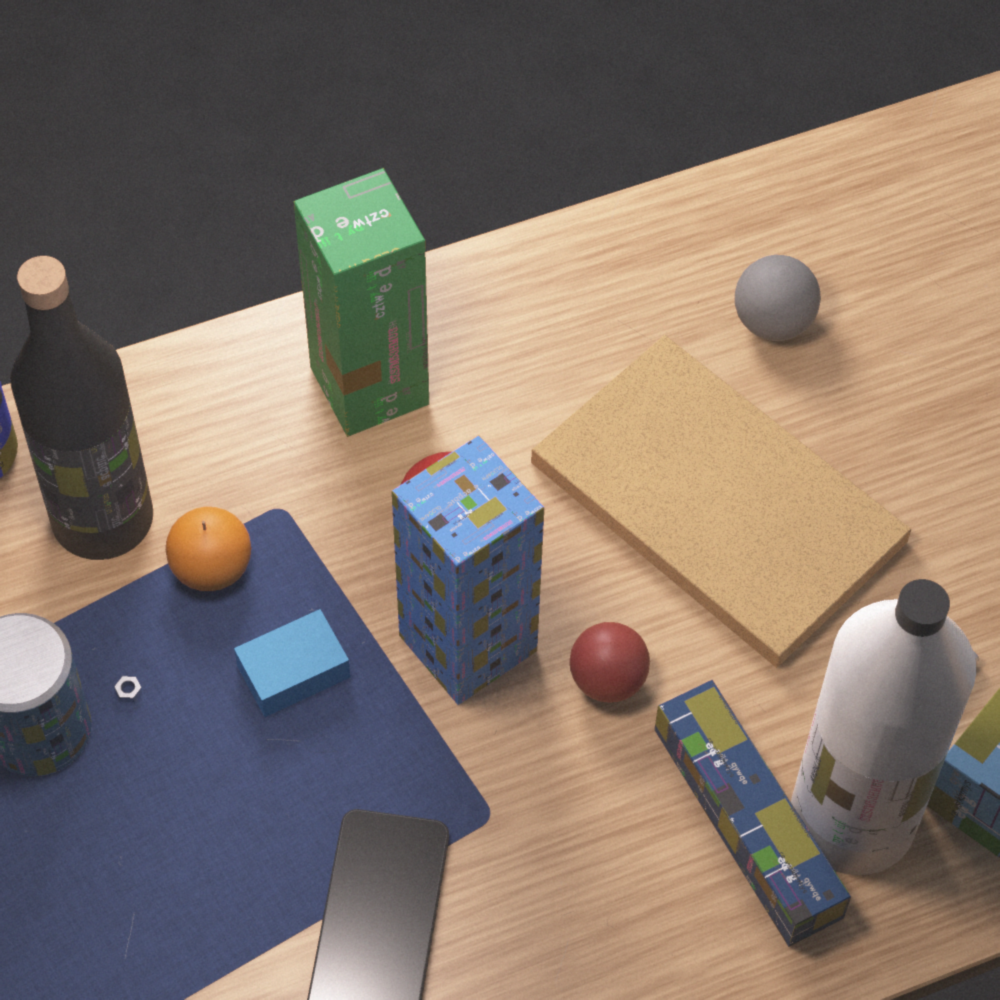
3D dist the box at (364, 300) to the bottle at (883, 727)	1.6 feet.
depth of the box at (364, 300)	5.7 feet.
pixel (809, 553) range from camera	5.9 feet.
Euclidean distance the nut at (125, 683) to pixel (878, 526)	1.8 feet.
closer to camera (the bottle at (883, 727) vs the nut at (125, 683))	The bottle.
